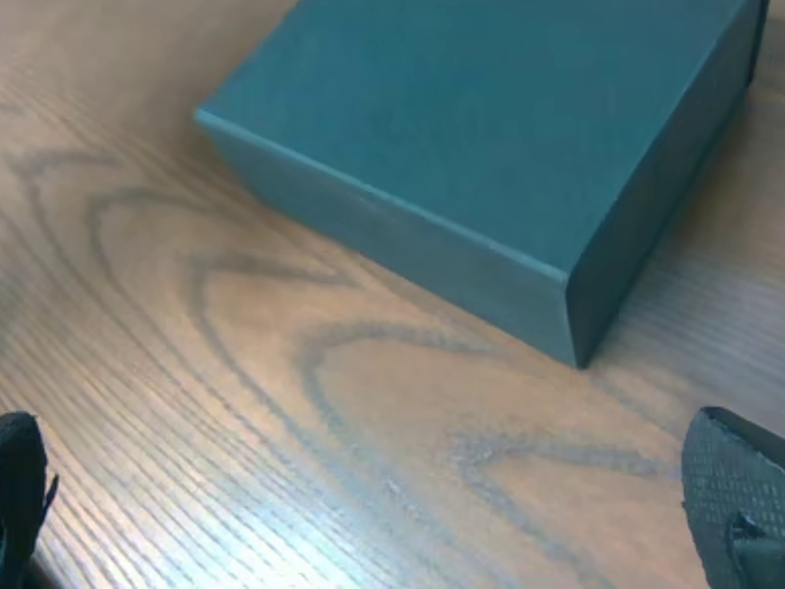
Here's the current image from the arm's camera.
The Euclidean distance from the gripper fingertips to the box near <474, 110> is 19.4 centimeters.
